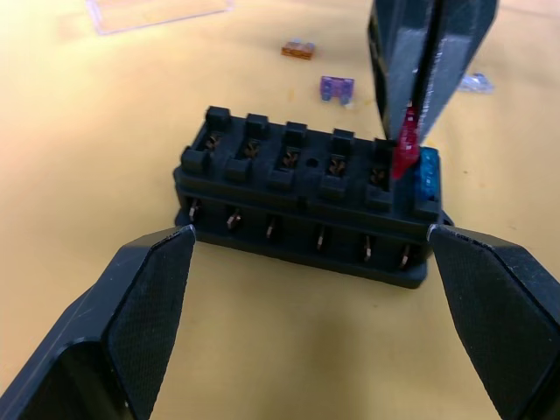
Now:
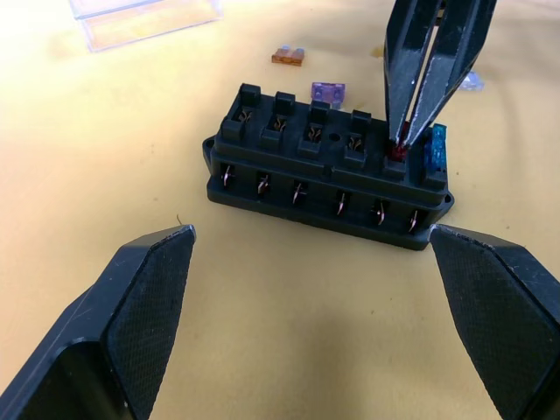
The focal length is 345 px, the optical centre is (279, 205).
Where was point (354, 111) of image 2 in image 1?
[335, 130]
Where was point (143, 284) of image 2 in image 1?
on the gripper
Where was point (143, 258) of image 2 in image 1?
on the gripper
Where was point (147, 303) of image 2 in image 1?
on the gripper
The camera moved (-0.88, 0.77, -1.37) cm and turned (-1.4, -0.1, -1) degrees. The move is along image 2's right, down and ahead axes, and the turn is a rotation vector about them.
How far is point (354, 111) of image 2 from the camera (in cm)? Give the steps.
Same point in image 1: (335, 130)
Lens distortion: small
Corrected for the turn = (335, 130) rotated by (1.4, 0.1, 1) degrees = (337, 122)
Disparity in x = 337 − 354 = -17 px
Pixels from centre = 337 − 279 = 58 px
Depth = (focal length × move right − pixels from centre × move ahead) ÷ disparity = (345 × (-0.88) − 58 × (-1.37)) ÷ (-17) = (-303.6 − (-79.46)) ÷ (-17) = -224.14 ÷ (-17) = 13.2 cm
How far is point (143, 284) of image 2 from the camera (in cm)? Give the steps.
Same point in image 1: it moves with the camera, so can't triangulate
Depth by eye ≈ 6.7 cm
